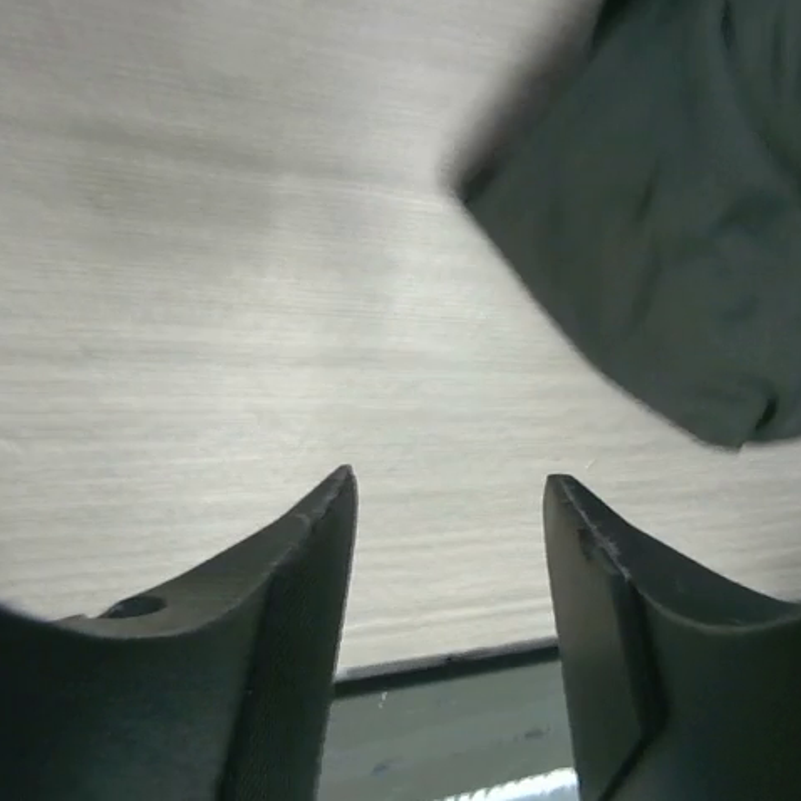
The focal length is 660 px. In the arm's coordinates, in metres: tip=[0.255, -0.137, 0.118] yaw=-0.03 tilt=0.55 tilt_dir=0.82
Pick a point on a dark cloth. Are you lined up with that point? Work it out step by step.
Dark cloth: at (748, 213)
Where the gripper would land: (347, 332)
Gap right in the picture ≈ 0.172 m
Gap up in the picture ≈ 0.030 m
Picture right, in the arm's axes = (cos(yaw), sin(yaw)) = (cos(-0.03), sin(-0.03)) = (1.000, -0.030)
Picture up, in the arm's axes = (-sin(yaw), cos(yaw)) = (0.030, 1.000)
Move = gap right × picture right + gap up × picture up = 0.172 × (1.000, -0.030) + 0.030 × (0.030, 1.000) = (0.173, 0.025) m
New position = tip + move = (0.255, -0.137) + (0.173, 0.025) = (0.428, -0.112) m
Length of the move = √(0.173² + 0.025²) = 0.175 m
Lined up (within 0.02 m)? 0.175 ≥ 0.02, so no
